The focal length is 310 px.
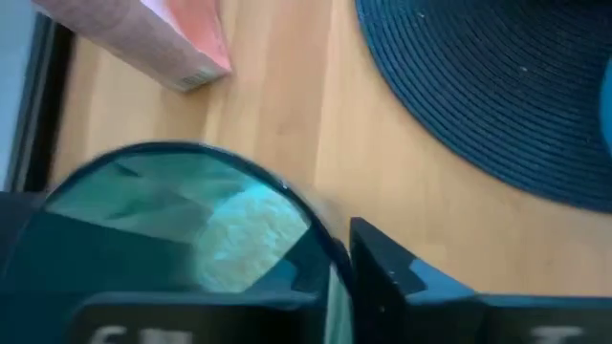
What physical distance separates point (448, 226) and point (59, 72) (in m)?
0.356

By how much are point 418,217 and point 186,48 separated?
194 mm

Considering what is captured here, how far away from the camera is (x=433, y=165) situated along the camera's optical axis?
0.217 metres

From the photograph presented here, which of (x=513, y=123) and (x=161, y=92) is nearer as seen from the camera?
(x=513, y=123)

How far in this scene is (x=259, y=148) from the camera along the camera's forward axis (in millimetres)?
244

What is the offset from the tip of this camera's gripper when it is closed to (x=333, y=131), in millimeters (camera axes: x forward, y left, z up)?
(125, -8, 52)

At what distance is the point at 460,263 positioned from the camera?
0.207 meters

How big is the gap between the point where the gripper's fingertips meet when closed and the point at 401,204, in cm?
12.2

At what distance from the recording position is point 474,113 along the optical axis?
0.212m

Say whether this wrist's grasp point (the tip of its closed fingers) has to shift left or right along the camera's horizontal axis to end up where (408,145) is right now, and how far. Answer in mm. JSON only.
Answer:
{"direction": "right", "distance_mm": 62}

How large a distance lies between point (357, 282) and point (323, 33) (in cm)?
21.0

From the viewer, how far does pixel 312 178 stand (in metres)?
0.233

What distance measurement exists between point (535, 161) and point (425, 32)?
0.118 meters

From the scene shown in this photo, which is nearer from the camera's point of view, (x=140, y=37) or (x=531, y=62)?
(x=140, y=37)

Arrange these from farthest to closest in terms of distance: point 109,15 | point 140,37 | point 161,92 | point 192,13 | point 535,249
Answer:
point 161,92, point 192,13, point 535,249, point 140,37, point 109,15

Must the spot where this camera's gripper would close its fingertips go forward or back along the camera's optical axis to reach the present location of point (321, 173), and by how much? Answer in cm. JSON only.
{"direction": "forward", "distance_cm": 12.3}

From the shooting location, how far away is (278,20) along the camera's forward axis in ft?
0.831

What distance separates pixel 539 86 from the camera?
0.206 m

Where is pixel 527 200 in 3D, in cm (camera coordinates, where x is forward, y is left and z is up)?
(20.2, -14.4, -1.7)

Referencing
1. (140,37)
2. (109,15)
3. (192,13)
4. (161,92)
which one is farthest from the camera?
(161,92)

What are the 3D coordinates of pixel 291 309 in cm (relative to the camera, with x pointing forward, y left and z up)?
(3.5, 0.2, -1.5)

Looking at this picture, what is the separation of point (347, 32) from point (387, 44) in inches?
1.31

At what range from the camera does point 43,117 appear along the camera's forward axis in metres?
0.271

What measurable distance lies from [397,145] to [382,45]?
0.077m

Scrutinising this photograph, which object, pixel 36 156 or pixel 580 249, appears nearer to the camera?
pixel 580 249

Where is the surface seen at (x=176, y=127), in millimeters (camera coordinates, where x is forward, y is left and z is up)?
(260, 111, 40)

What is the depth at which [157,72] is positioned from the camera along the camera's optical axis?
0.213 meters
